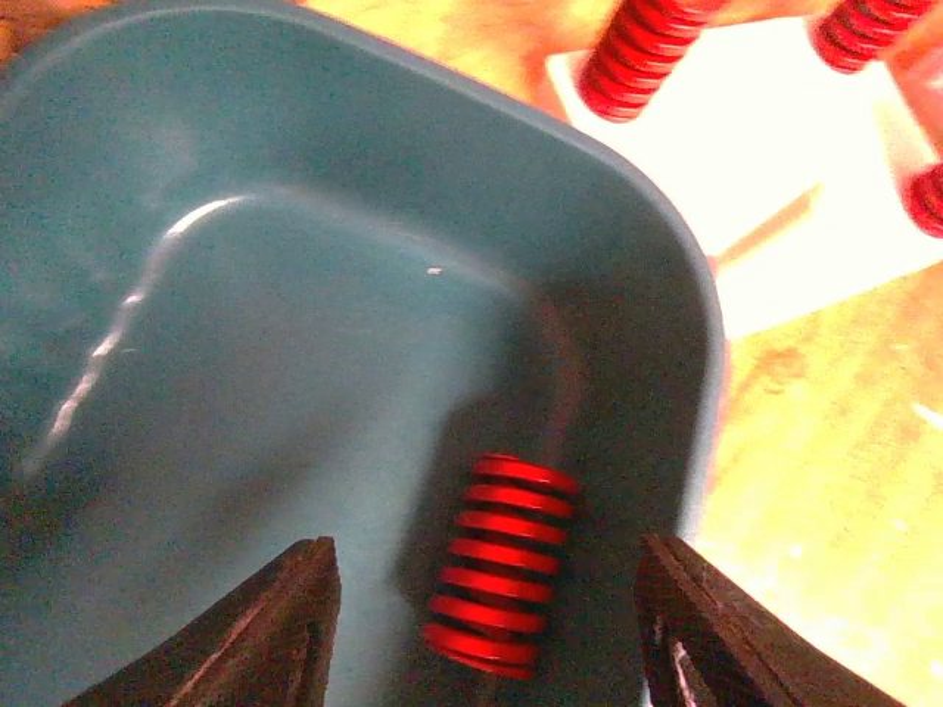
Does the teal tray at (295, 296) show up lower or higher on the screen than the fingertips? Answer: Higher
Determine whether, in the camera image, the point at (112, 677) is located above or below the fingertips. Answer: Below
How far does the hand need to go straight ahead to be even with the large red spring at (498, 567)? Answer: About 1.5 inches
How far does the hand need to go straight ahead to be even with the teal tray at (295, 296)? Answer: About 3.7 inches
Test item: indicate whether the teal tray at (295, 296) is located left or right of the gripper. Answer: Left
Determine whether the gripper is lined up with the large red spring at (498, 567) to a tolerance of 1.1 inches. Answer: No
